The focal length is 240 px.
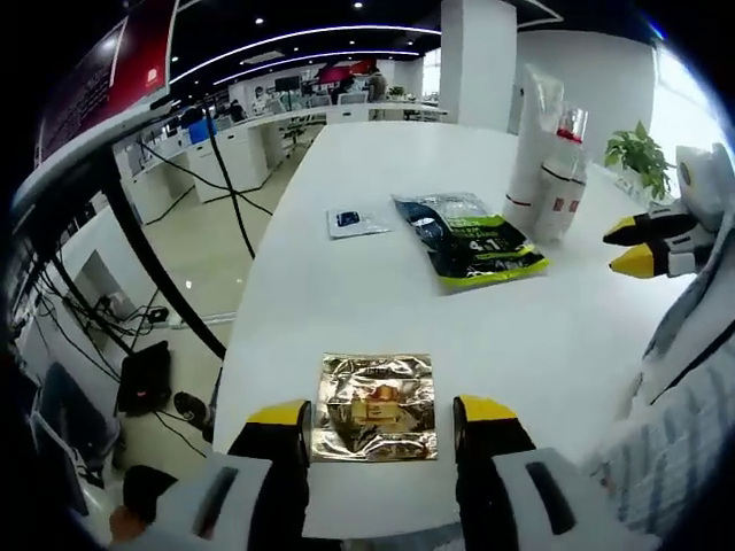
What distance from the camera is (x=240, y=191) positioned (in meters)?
2.01

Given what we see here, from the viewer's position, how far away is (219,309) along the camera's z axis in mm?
1070

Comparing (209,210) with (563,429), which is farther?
(209,210)

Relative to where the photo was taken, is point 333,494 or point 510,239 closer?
point 333,494

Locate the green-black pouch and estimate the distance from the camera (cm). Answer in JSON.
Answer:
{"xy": [469, 238], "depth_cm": 21.6}

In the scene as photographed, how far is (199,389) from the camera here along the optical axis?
76.8 cm

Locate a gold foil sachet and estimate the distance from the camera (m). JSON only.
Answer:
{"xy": [376, 405], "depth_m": 0.119}

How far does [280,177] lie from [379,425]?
270.1 centimetres

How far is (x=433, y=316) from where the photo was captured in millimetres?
160

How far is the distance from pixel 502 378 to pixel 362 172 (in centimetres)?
33.9

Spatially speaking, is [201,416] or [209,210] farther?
[209,210]

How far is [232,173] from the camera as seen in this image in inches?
73.02

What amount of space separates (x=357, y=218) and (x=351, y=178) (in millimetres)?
126

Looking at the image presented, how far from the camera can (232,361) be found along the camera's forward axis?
0.14 metres

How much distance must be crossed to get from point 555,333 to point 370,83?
12.637 ft

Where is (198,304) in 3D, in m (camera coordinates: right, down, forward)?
(-1.014, 0.079, 1.091)

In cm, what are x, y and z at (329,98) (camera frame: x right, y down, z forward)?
(-68.9, -268.3, 254.4)

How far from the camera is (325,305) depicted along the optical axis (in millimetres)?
168

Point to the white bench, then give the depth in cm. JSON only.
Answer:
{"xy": [345, 300], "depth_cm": 17.1}

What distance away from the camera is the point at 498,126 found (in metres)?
1.91
